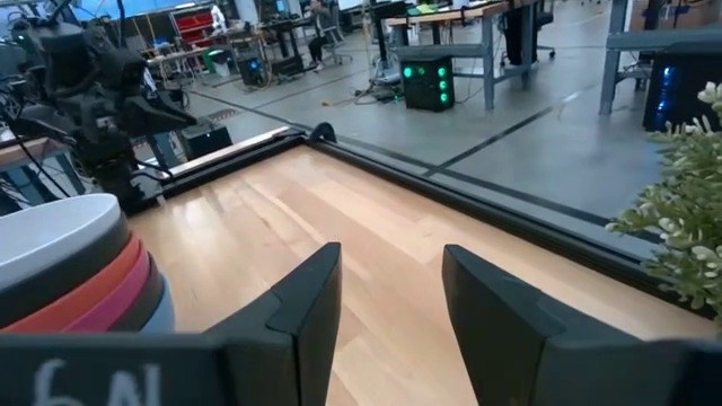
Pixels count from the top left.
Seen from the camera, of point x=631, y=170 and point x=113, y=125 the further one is point x=631, y=170.
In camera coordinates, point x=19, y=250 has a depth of 0.3 metres.
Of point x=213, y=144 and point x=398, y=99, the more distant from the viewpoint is point x=398, y=99.
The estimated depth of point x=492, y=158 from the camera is 2.5 metres.
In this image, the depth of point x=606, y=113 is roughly 2.8 metres.
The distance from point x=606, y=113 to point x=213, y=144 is 3.0 metres.
